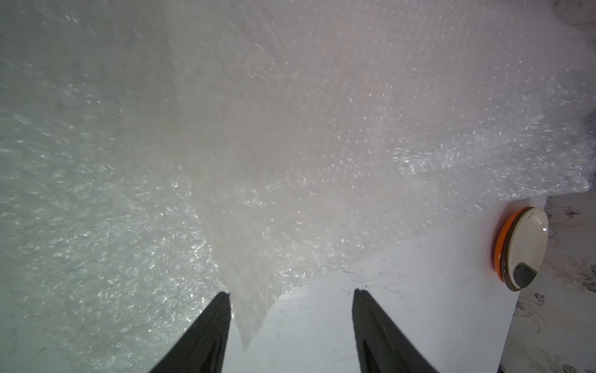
Q: Which one is more in the foreground, point [187, 101] or point [502, 77]?
A: Should be point [187, 101].
Q: distance point [502, 77] and point [187, 101]
In centimetres, please.
A: approx 44.3cm
Q: How far into the scene is point [285, 88], counting from the camera in centimetres?
A: The camera is 18.5cm from point [285, 88].
Q: Depth ordering question: point [290, 31] in front of point [489, 237] relative to the camera? (Y/N)
A: Y
Q: Pick the farther one: point [417, 216] or point [378, 84].
A: My answer is point [417, 216].
Q: How far apart, point to point, are point [290, 31] and point [378, 84] in centimetres?
A: Straight line: 10.5cm.
